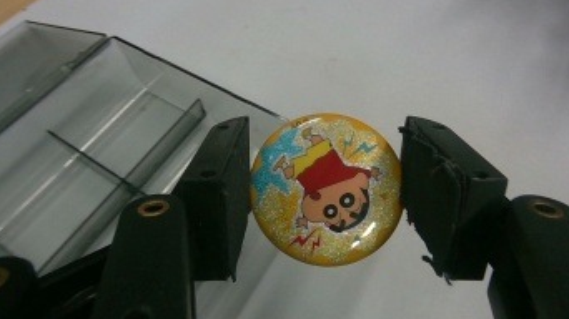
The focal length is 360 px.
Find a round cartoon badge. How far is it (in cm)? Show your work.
Position in the image: (325, 170)
Endpoints: (326, 113), (326, 265)
Apparent size = 265 − 113 = 152 px
True size ≈ 3.8 cm
Depth = focal length × true size / apparent size = 360 × 3.8 / 152 = 9.0 cm
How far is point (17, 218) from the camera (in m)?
0.193
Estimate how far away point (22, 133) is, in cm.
18.9
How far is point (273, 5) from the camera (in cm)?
28.8
